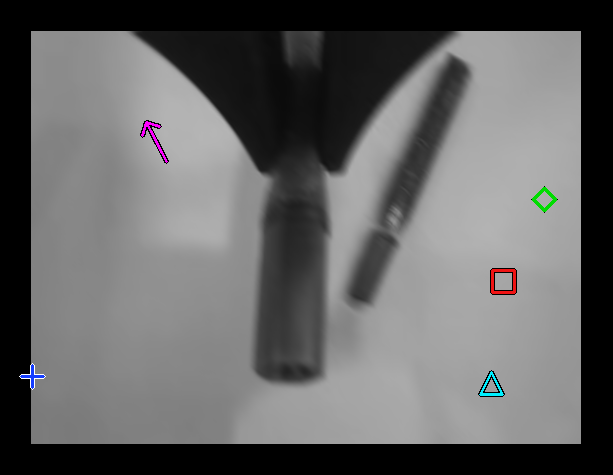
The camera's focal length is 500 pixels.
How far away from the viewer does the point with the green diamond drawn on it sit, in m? Approx. 0.271 m.
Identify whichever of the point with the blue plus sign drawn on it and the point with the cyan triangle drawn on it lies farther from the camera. The point with the cyan triangle drawn on it.
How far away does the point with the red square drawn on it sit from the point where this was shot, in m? Approx. 0.259 m.
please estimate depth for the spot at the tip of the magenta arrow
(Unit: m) Approx. 0.225 m.
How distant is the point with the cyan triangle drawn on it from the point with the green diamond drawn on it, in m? Approx. 0.101 m.
